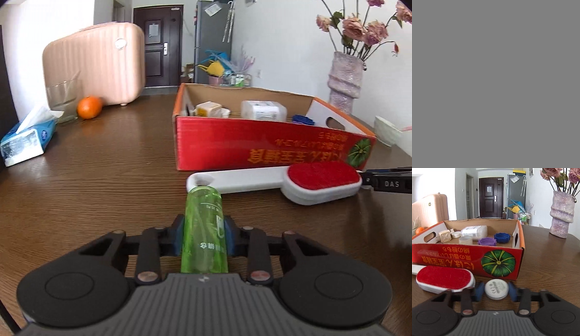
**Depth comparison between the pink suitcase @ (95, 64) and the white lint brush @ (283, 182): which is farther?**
the pink suitcase

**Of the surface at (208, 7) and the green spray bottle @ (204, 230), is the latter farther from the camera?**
nope

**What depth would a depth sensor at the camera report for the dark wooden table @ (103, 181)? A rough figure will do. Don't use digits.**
twenty-one centimetres

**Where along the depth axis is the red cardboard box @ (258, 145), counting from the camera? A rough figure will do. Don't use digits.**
twenty-one centimetres

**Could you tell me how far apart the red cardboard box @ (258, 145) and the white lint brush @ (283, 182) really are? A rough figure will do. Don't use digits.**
five centimetres

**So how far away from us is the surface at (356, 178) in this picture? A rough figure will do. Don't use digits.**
nineteen centimetres

